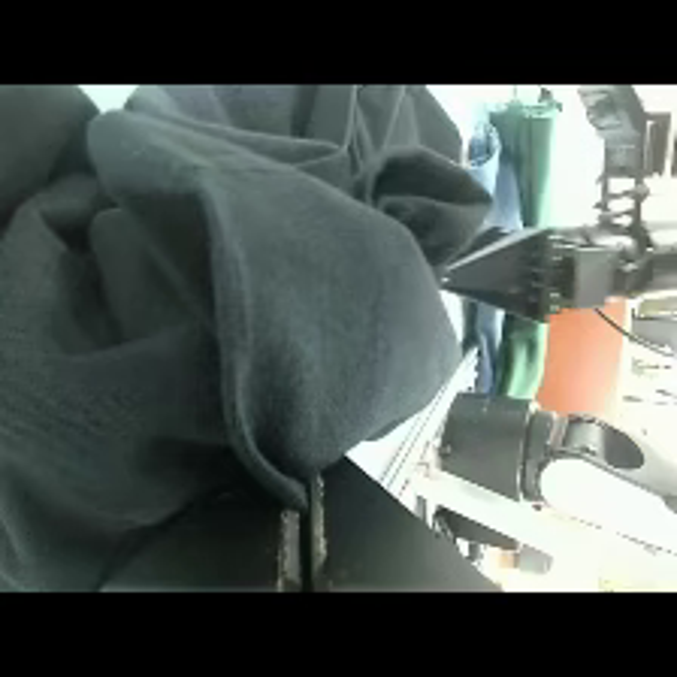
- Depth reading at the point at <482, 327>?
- 75.9 centimeters
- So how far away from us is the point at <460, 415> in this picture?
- 67.3 centimeters
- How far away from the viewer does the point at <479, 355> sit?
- 77.2 centimeters
